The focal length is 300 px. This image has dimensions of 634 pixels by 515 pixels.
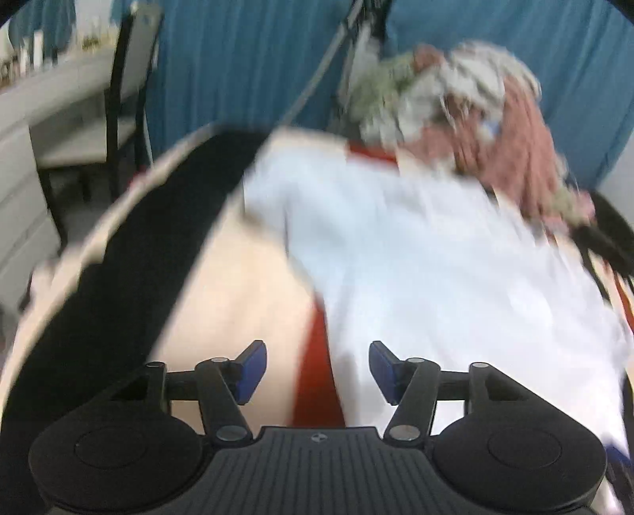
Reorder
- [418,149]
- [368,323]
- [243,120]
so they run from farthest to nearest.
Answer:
[243,120] → [418,149] → [368,323]

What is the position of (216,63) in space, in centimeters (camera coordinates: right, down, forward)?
(-50.0, -103.4, 111.2)

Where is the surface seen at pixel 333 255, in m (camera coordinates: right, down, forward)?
(0.014, -0.021, 0.302)

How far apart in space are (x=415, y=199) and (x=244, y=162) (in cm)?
23.7

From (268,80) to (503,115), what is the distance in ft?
3.421

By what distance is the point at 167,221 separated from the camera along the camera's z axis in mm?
269

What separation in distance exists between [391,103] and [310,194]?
93.8cm

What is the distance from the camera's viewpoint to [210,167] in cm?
34.8

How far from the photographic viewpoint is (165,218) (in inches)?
10.66

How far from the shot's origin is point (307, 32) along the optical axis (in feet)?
3.311

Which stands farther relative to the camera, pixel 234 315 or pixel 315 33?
pixel 315 33

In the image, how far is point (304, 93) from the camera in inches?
42.77

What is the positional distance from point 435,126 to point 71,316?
113.7cm

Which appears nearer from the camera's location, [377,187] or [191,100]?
[377,187]

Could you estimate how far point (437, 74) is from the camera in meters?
0.840

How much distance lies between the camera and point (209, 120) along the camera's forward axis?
1329 mm

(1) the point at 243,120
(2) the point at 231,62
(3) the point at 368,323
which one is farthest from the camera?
(1) the point at 243,120

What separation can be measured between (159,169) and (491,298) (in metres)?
0.451

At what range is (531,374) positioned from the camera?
262 mm

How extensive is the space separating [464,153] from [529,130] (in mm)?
281

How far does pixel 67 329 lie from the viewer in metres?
0.165

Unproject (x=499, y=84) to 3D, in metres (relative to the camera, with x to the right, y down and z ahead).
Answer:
(0.652, -0.693, 0.760)
